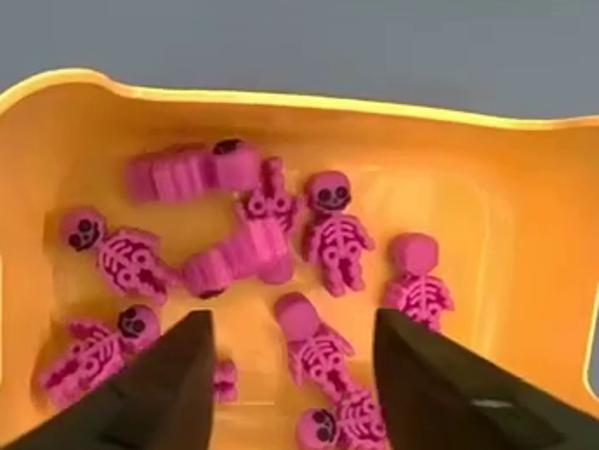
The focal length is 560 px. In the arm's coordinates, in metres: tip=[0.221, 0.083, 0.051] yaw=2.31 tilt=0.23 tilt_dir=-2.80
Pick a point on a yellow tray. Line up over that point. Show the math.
Yellow tray: pixel (561, 200)
Going straight down, the gripper lands at: (268, 288)
Error right in the picture ≈ 0.075 m
Error up in the picture ≈ 0.025 m
Picture right, in the arm's axes = (cos(yaw), sin(yaw)) = (cos(2.31), sin(2.31)) = (-0.674, 0.739)
Picture up, in the arm's axes = (-sin(yaw), cos(yaw)) = (-0.739, -0.674)
Move = error right × picture right + error up × picture up = 0.075 × (-0.674, 0.739) + 0.025 × (-0.739, -0.674) = (-0.069, 0.039) m
Goal = tip + move = (0.221, 0.083) + (-0.069, 0.039) = (0.152, 0.122) m
Distance to move = √((-0.069)² + 0.039²) = 0.079 m
Lined up already (within 0.02 m)? 0.079 ≥ 0.02, so no
